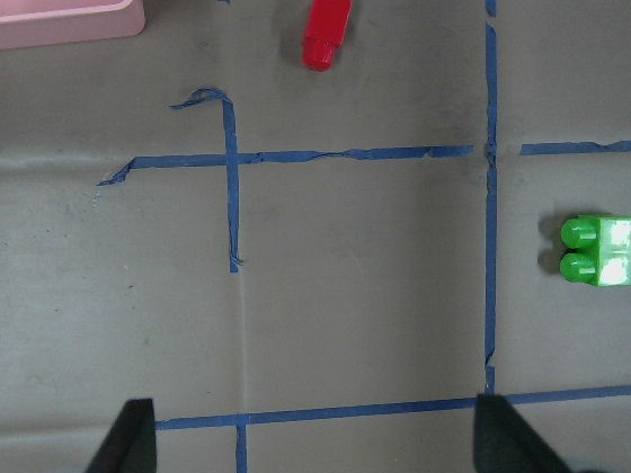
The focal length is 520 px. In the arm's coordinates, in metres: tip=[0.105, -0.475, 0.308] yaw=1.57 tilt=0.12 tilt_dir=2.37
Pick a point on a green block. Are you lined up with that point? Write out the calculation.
Green block: pixel (597, 259)
Going straight down, the gripper lands at: (259, 274)
Gap right in the picture ≈ 0.299 m
Gap up in the picture ≈ 0.008 m
Picture right, in the arm's axes = (cos(yaw), sin(yaw)) = (cos(1.57), sin(1.57)) = (0.001, 1.000)
Picture up, in the arm's axes = (-sin(yaw), cos(yaw)) = (-1.000, 0.001)
Move = gap right × picture right + gap up × picture up = 0.299 × (0.001, 1.000) + 0.008 × (-1.000, 0.001) = (-0.008, 0.299) m
Goal = tip + move = (0.105, -0.475) + (-0.008, 0.299) = (0.097, -0.176) m
Distance to move = √((-0.008)² + 0.299²) = 0.299 m
Lined up (within 0.02 m)? 0.299 ≥ 0.02, so no
